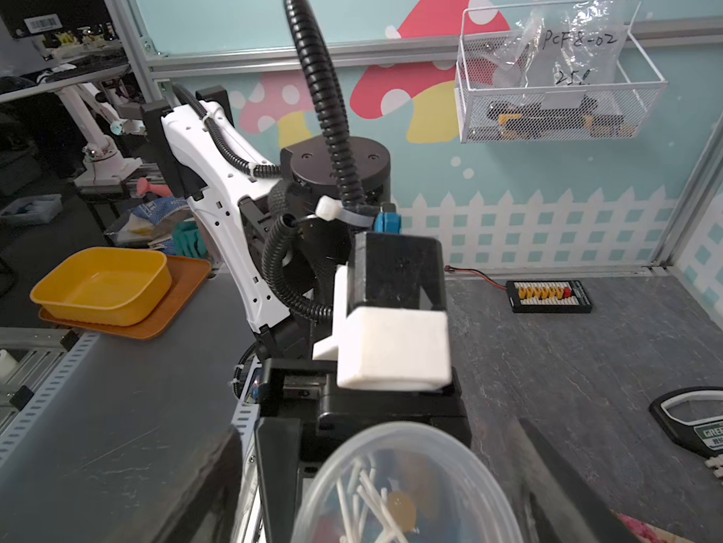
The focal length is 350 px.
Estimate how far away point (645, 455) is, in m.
0.488
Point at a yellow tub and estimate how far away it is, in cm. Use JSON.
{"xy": [105, 285], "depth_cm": 80.6}
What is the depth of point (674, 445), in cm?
49.5
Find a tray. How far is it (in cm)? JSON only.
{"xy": [189, 270], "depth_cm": 83.8}
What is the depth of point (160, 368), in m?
0.647
